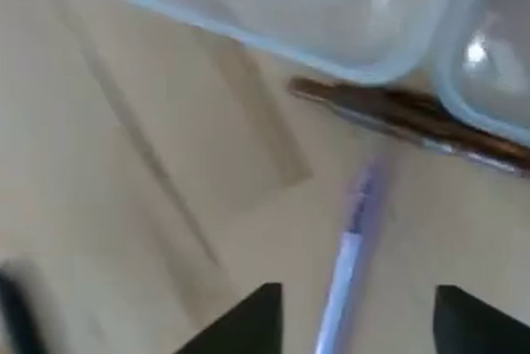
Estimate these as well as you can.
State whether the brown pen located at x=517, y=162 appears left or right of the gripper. Right.
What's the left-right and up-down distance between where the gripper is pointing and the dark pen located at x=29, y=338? 115 mm left, 54 mm down.
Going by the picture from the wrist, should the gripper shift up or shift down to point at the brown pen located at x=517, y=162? Up.
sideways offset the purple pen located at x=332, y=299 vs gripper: 3 mm left.
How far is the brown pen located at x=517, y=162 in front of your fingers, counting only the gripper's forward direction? 60 mm.
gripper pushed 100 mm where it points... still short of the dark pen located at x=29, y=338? Nope.
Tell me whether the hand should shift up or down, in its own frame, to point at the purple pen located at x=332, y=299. Down.
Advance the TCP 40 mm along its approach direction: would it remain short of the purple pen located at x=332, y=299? Yep.
